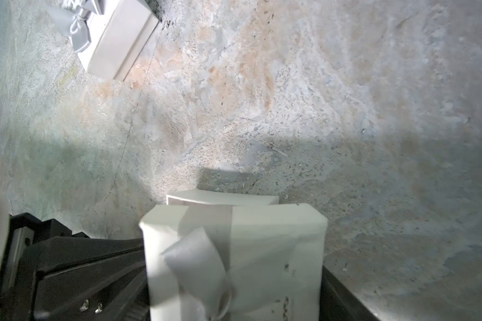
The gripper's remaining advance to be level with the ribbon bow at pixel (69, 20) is 145 mm.
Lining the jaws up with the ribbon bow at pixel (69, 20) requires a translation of 149 mm left and 122 mm up.
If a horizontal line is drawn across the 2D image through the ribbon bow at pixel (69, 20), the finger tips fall below it.
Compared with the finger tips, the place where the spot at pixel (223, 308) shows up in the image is lower.
